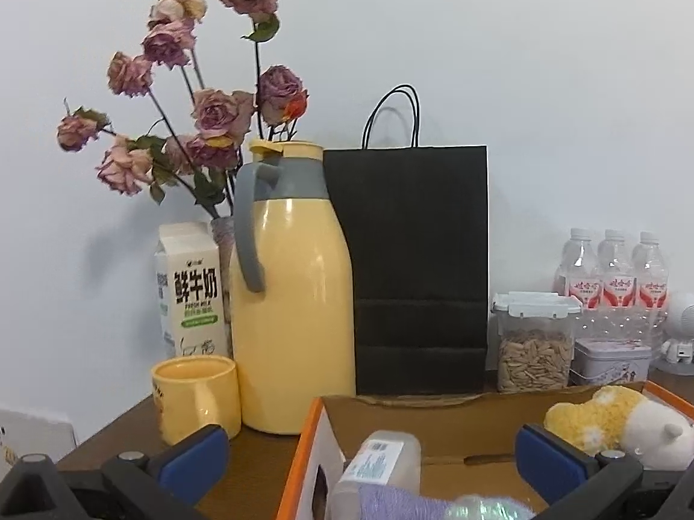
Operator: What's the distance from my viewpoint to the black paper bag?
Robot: 57.5 centimetres
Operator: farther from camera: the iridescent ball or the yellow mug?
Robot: the yellow mug
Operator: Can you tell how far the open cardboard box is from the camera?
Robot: 32.4 centimetres
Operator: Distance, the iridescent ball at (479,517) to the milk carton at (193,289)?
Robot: 44.6 centimetres
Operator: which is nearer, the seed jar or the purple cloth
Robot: the purple cloth
